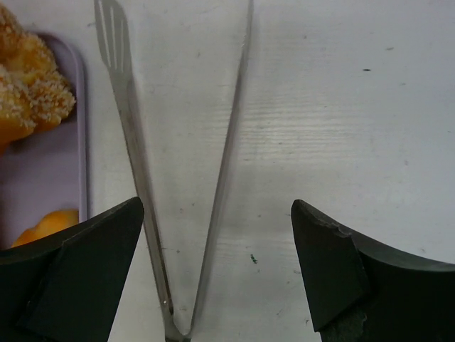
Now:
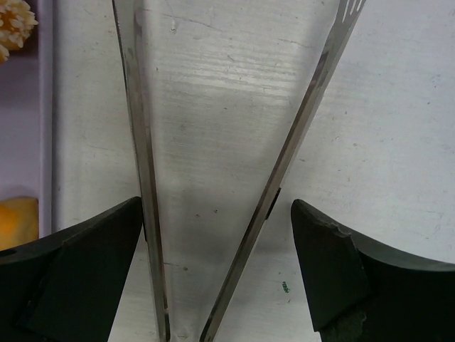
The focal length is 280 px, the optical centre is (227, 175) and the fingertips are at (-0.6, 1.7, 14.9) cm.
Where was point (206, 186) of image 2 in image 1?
[185, 186]
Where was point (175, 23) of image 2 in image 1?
[153, 88]
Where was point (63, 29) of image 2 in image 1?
[91, 103]
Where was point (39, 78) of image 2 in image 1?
[77, 133]
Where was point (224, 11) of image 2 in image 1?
[180, 76]
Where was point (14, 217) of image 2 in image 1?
[64, 220]
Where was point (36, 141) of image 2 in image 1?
[76, 172]
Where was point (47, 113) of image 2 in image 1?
[82, 153]
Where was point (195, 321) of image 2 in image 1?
[191, 295]
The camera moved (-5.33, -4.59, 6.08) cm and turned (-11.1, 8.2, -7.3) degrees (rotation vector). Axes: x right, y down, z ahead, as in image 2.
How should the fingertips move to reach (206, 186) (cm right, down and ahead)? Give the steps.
In image 1: (185, 186)
Lens distortion: small
With the camera's turn undone = (185, 186) rotated by (11.1, -8.2, 7.3) degrees = (144, 123)
Parallax in y = 123 - 186 = -63 px
Pixels from centre = 123 - 175 = -52 px
Depth = (focal length * move down - pixels from centre * move ahead) / parallax = (280 * (-4.59) - (-52) * 6.08) / (-63) = (-1285.2 - (-316.16)) / (-63) = -969.04 / (-63) = 15.4 cm
Right of the camera = (x - centre x) * depth / focal length = (206 - 227) * 15.4 / 280 = -1.2 cm
Down from the camera = (y - centre y) * depth / focal length = (186 - 175) * 15.4 / 280 = 0.6 cm
From the fingertips = (right, down, depth) - fingertips = (-1.2, 0.6, 15.4) - (-0.6, 1.7, 14.9) = (-0.6, -1.1, 0.5) cm
Between the fingers? maybe
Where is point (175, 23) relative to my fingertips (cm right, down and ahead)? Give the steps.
In image 1: (153, 88)
Lens distortion: small
With the camera's turn undone = (153, 88) rotated by (11.1, -8.2, 7.3) degrees = (116, 4)
Parallax in x = 116 - 175 = -59 px
Pixels from centre = 116 - 227 = -111 px
Depth = (focal length * move right - pixels from centre * move ahead) / parallax = (280 * (-5.33) - (-111) * 6.08) / (-59) = (-1492.4 - (-674.88)) / (-59) = -817.52 / (-59) = 13.9 cm
Right of the camera = (x - centre x) * depth / focal length = (175 - 227) * 13.9 / 280 = -2.6 cm
Down from the camera = (y - centre y) * depth / focal length = (23 - 175) * 13.9 / 280 = -7.5 cm
From the fingertips = (right, down, depth) - fingertips = (-2.6, -7.5, 13.9) - (-0.6, 1.7, 14.9) = (-2.0, -9.2, -1.0) cm
Between the fingers? no
